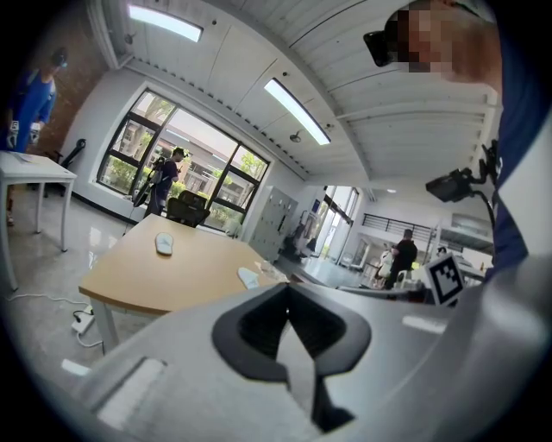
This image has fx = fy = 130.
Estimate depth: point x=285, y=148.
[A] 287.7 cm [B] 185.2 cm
[A] 287.7 cm
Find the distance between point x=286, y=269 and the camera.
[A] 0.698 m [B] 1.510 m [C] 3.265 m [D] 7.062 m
[C] 3.265 m
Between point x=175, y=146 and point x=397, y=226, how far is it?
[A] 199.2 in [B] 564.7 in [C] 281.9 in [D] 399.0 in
[C] 281.9 in
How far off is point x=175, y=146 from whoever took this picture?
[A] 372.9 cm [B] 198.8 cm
[B] 198.8 cm
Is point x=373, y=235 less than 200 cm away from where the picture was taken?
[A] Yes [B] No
[B] No
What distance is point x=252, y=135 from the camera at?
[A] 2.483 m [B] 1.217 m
[A] 2.483 m
